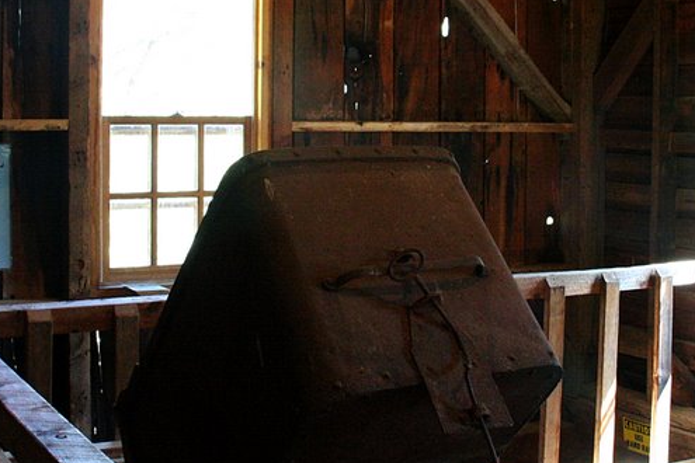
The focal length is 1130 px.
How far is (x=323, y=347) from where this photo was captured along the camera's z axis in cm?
247

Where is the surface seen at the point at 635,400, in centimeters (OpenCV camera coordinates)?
(177, 104, 694)

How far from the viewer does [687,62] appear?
6.59 m

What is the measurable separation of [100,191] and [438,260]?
11.4 ft

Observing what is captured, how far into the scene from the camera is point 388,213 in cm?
280

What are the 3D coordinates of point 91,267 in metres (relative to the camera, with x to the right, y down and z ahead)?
(-1.30, 0.18, 5.86)

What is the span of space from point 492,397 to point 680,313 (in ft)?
14.6

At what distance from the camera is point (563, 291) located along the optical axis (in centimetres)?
478

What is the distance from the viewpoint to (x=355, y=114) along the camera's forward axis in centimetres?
657

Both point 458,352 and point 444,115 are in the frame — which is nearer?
point 458,352

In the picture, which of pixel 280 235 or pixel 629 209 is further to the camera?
pixel 629 209

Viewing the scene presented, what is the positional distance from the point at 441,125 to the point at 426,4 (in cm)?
74

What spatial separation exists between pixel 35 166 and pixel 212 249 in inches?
128

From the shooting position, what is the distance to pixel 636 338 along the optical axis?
7072 mm

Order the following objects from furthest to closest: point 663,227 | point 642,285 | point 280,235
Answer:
point 663,227, point 642,285, point 280,235

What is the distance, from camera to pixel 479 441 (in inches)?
110

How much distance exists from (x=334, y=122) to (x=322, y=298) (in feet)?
13.1

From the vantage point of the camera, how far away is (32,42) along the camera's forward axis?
569 centimetres

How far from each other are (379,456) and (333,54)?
4076 millimetres

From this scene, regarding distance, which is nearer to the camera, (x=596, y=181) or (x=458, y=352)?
(x=458, y=352)

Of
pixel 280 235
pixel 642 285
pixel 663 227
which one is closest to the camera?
pixel 280 235

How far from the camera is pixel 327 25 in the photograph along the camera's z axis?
642 centimetres

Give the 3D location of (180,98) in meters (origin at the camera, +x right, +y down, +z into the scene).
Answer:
(-0.89, -0.71, 6.06)
